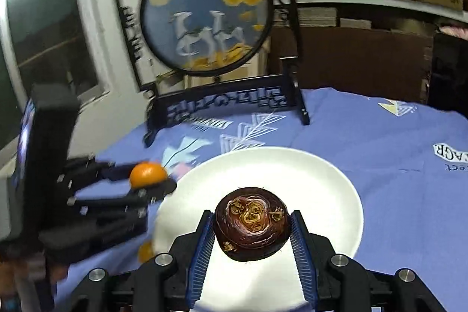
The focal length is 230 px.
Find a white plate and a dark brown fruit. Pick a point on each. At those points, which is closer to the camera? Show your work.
White plate: pixel (262, 287), depth ≈ 21.3 cm
Dark brown fruit: pixel (252, 226), depth ≈ 11.1 cm
Depths: 11.1 < 21.3
Answer: dark brown fruit
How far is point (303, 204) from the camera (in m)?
0.299
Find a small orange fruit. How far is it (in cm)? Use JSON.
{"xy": [148, 174], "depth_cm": 19.2}
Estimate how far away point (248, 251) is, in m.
0.106
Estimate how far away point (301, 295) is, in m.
0.180
